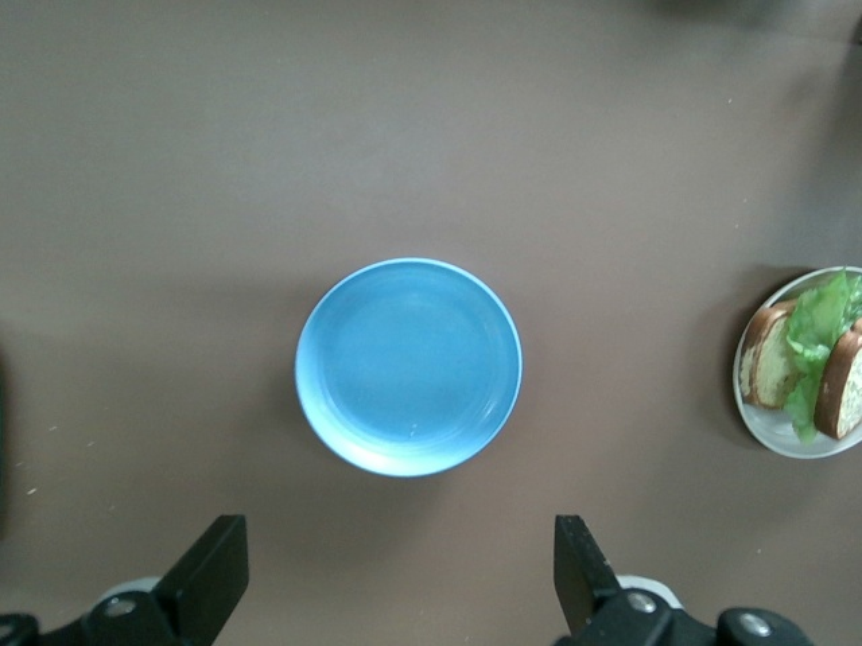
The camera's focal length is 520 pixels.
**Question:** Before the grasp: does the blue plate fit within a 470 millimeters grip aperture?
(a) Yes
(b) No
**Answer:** a

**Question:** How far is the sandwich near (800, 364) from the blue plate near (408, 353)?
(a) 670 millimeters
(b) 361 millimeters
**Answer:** b

